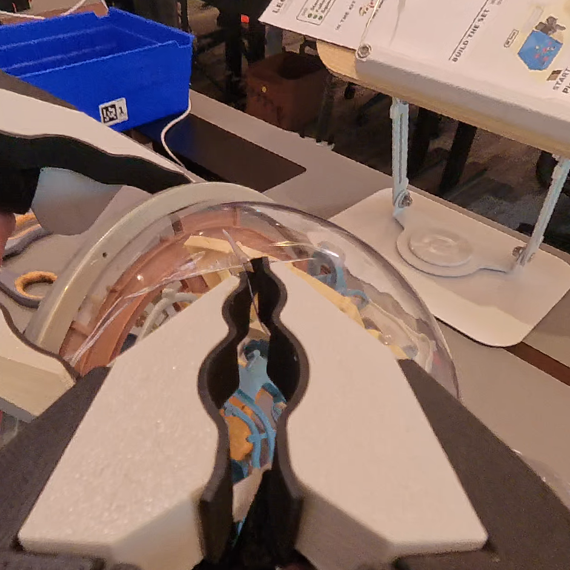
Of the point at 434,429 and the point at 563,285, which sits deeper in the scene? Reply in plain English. I'd go with the point at 563,285.
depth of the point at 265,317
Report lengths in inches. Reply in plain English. 5.0 inches or so.
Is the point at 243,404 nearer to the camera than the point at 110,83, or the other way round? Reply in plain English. Going with the point at 243,404.
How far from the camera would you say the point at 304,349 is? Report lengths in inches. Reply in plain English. 3.9 inches from the camera.
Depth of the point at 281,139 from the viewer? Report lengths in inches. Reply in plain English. 27.6 inches.
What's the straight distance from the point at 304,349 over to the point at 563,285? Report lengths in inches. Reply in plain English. Straight line: 18.1 inches.
